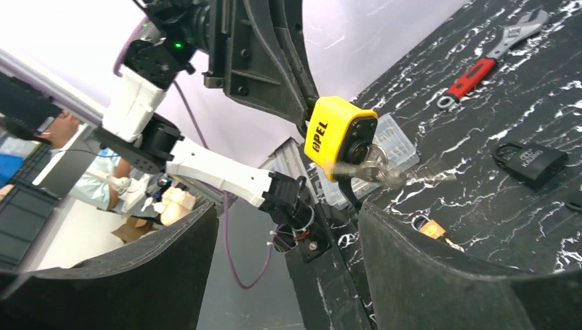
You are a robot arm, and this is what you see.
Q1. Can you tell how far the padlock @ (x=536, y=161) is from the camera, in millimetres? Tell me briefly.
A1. I'd estimate 414 mm.

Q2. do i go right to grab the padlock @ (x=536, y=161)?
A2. Yes.

